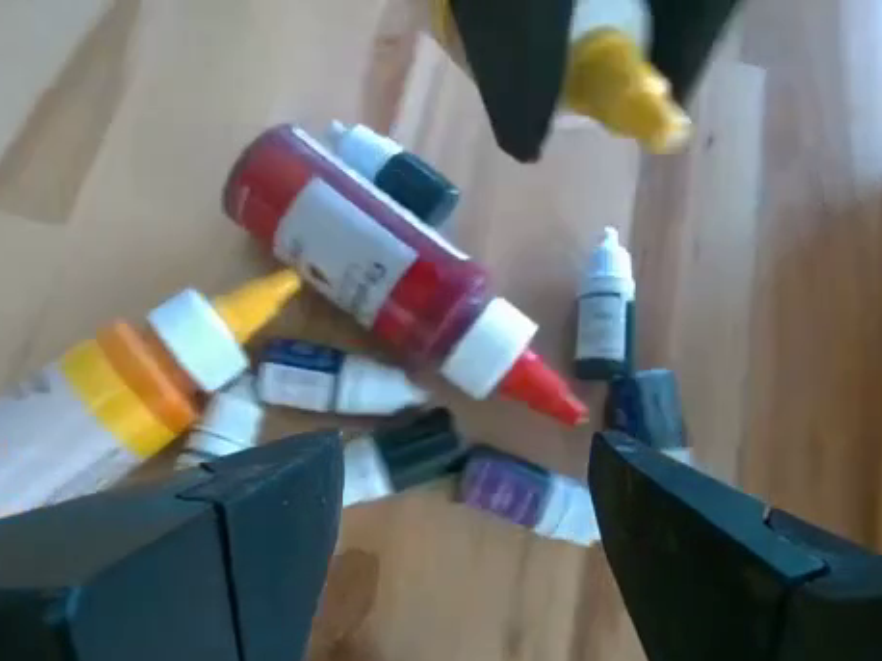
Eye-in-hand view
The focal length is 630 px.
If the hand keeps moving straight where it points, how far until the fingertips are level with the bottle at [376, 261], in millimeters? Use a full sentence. The forward distance from the fingertips along the approach axis to the bottle at [376, 261] is 71 mm.
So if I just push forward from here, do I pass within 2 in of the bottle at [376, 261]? yes
